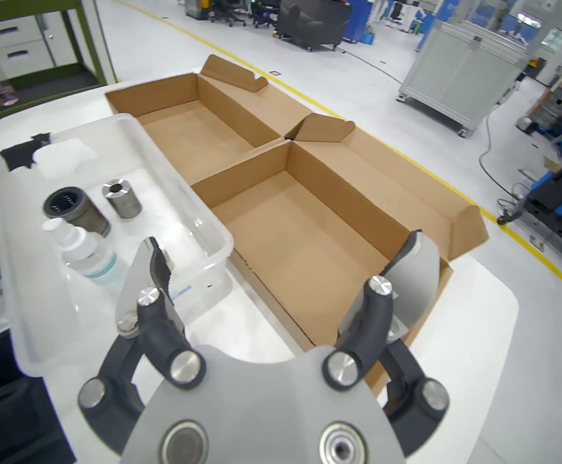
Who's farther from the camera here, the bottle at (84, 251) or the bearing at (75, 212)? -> the bearing
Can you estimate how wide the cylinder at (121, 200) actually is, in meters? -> 0.04m
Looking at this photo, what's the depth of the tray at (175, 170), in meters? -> 0.27m
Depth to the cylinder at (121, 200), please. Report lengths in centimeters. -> 30cm
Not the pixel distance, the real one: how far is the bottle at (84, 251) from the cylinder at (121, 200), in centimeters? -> 13cm
